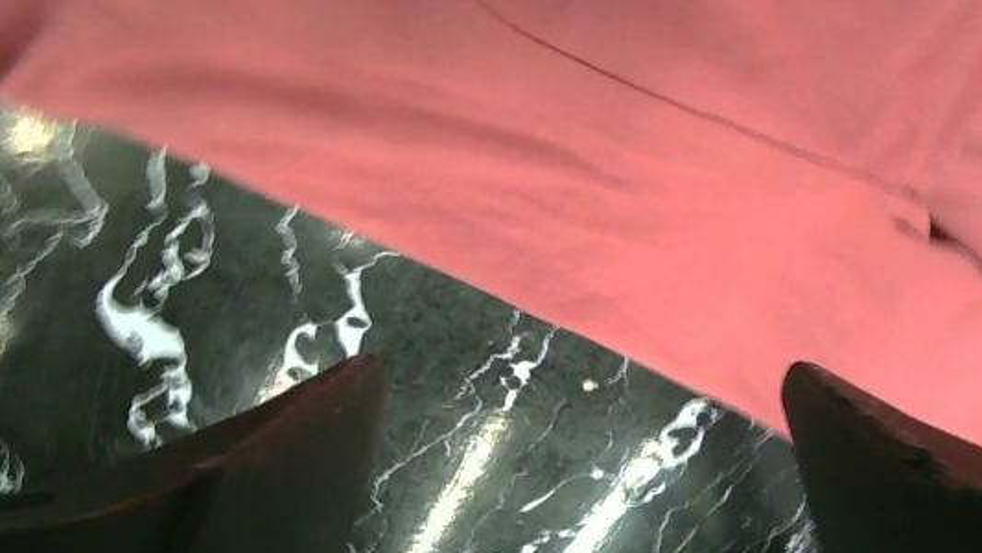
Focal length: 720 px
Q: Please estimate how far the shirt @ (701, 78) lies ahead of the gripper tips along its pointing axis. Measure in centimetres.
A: About 11.4 centimetres.
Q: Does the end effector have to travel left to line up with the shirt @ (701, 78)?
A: No
